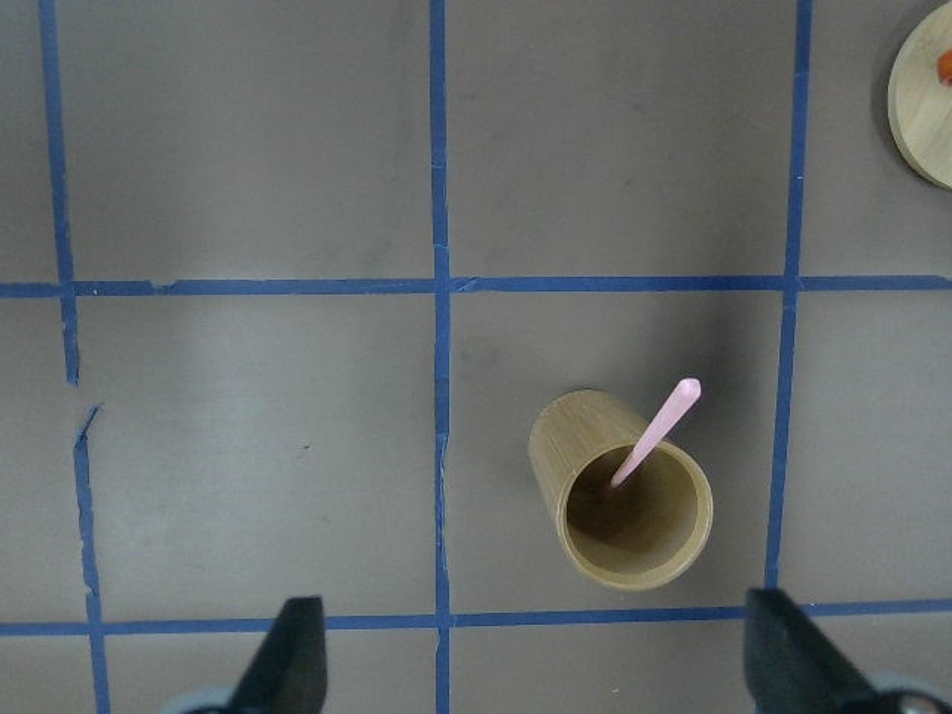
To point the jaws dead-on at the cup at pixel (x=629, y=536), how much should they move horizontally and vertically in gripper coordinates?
right: 7.6 cm; down: 7.4 cm
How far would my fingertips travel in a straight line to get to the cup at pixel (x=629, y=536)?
26.0 cm
